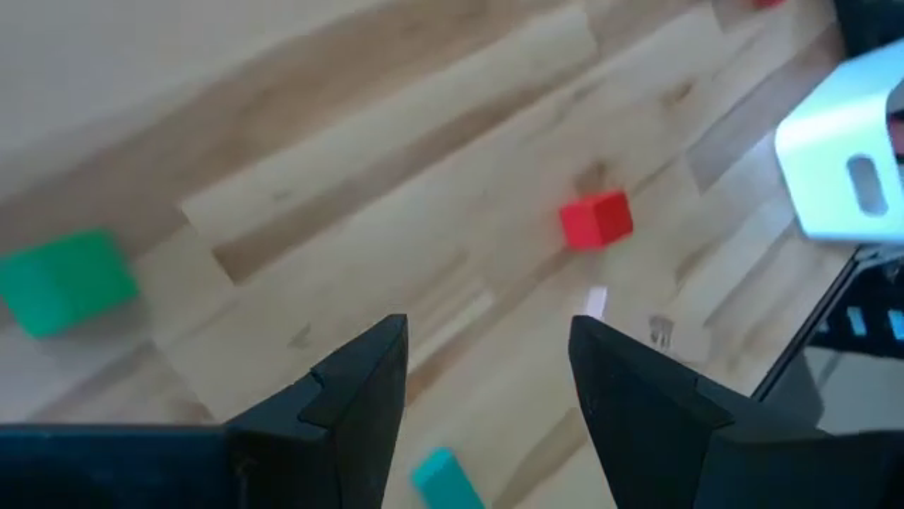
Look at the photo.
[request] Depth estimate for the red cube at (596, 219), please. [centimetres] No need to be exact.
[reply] The depth is 28 cm.
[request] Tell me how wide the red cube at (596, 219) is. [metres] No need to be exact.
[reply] 0.04 m
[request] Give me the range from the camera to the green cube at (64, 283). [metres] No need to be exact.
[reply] Close to 0.17 m.
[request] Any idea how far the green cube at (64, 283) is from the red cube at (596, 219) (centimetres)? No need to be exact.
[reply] Somewhere around 26 cm.
